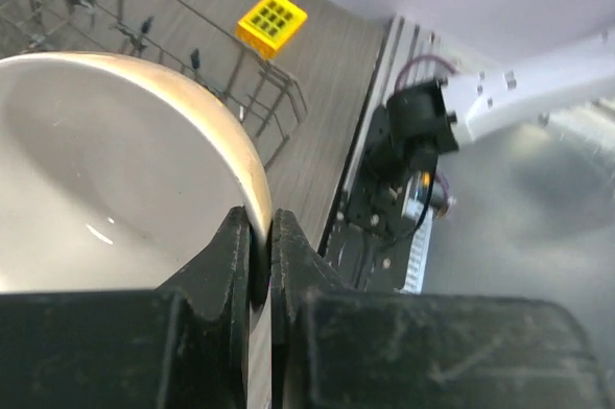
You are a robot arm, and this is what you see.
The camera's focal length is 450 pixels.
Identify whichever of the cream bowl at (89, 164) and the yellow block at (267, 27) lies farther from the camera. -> the yellow block
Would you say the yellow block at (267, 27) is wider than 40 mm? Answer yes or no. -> yes
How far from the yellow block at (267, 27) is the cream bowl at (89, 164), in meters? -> about 0.484 m
